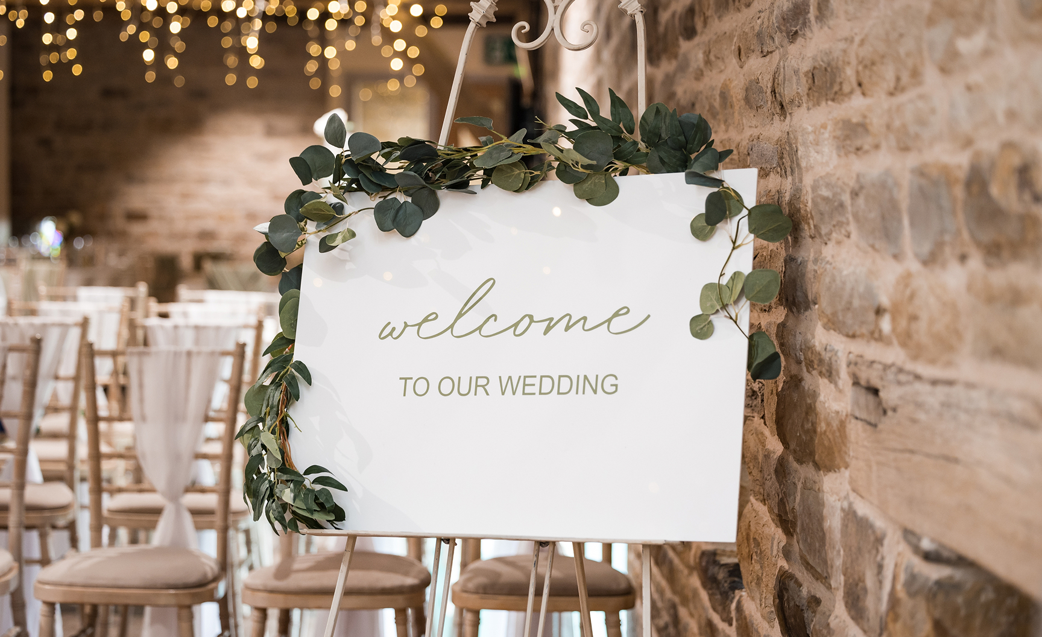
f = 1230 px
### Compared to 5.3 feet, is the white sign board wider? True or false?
False

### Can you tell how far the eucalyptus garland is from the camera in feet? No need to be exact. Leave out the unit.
7

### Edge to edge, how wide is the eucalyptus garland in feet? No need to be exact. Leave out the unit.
3

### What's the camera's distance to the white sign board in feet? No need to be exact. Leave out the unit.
6

